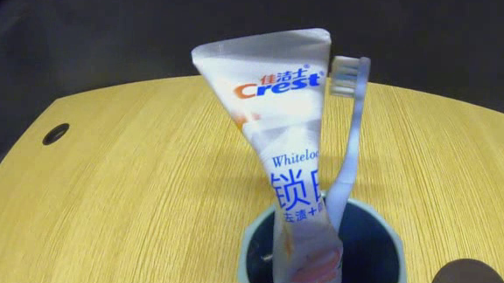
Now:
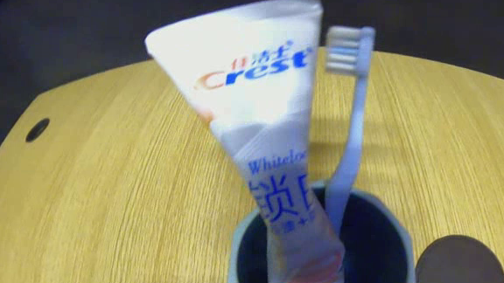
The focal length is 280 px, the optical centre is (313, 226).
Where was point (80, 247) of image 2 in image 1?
[98, 254]
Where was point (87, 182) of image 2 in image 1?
[109, 191]
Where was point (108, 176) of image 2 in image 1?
[132, 187]
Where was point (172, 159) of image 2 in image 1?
[200, 177]
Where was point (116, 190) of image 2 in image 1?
[141, 202]
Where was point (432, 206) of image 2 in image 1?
[444, 233]
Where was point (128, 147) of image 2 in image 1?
[154, 161]
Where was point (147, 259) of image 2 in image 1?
[171, 271]
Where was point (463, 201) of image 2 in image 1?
[470, 227]
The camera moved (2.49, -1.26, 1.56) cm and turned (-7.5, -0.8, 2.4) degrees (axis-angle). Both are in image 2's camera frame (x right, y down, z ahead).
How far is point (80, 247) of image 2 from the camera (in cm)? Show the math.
Match in image 1: (98, 254)
Lens distortion: too large to triangulate
Depth ~ 21.3 cm
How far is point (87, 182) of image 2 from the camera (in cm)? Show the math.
Match in image 1: (109, 191)
Lens distortion: too large to triangulate
Depth ~ 24.2 cm
